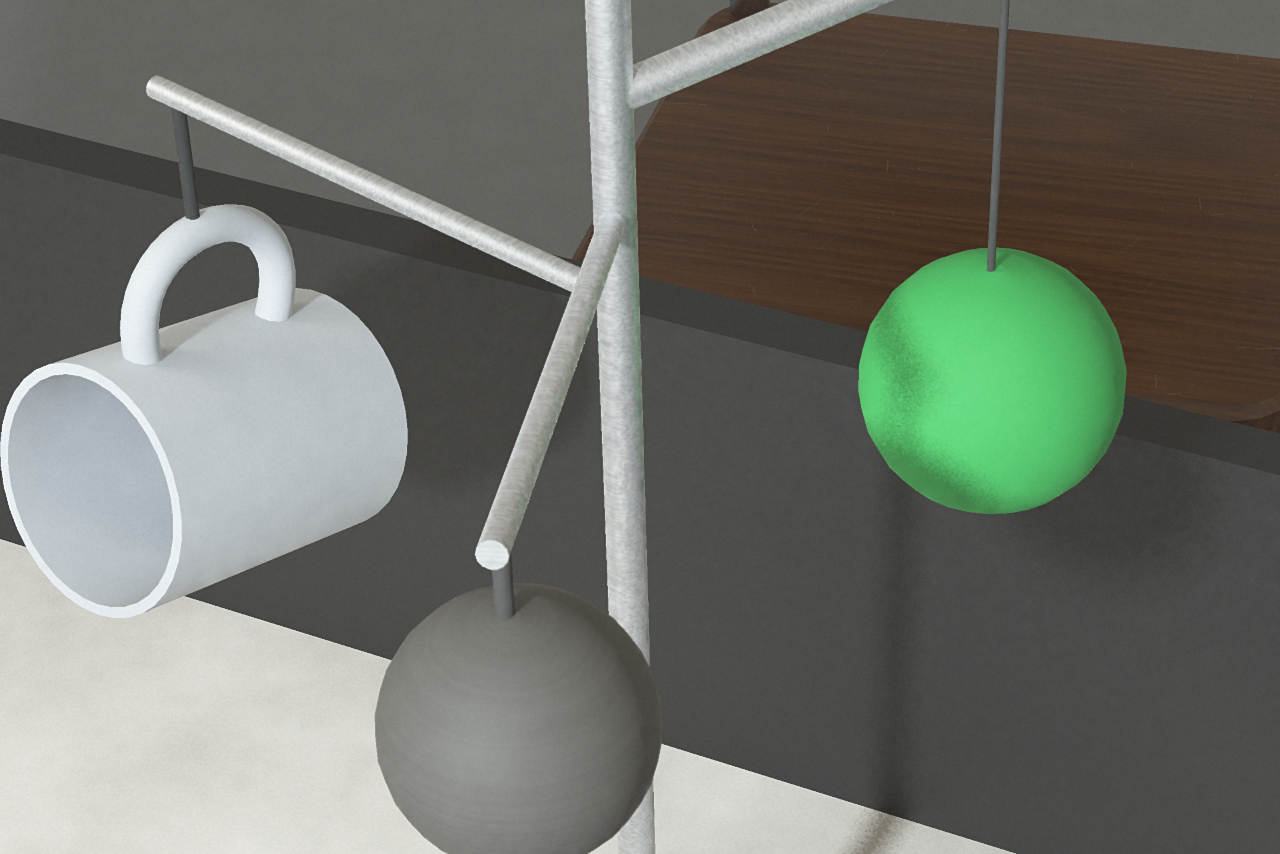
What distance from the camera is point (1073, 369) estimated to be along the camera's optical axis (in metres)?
0.722

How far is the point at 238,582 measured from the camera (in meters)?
1.101

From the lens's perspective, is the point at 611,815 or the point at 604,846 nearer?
the point at 611,815

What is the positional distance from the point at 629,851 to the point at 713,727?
0.243 m

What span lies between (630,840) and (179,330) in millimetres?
182

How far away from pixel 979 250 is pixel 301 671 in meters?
0.417

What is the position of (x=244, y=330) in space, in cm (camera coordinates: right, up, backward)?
(-10.7, 2.6, -80.9)

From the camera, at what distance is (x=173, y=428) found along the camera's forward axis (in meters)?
0.769

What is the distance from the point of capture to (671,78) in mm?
660

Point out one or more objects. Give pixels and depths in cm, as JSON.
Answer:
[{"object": "mug", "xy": [223, 423], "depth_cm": 78.1}]

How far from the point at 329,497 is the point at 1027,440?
0.657 ft

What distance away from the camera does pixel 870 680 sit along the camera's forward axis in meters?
0.984

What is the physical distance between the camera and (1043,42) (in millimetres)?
2018

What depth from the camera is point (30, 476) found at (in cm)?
81.3

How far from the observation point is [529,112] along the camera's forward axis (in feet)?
9.455

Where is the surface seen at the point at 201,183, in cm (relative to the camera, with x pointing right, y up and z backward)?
(-14.8, 8.2, -101.4)

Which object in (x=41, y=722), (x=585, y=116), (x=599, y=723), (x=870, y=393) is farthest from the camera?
(x=585, y=116)

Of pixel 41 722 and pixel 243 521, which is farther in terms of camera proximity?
pixel 41 722
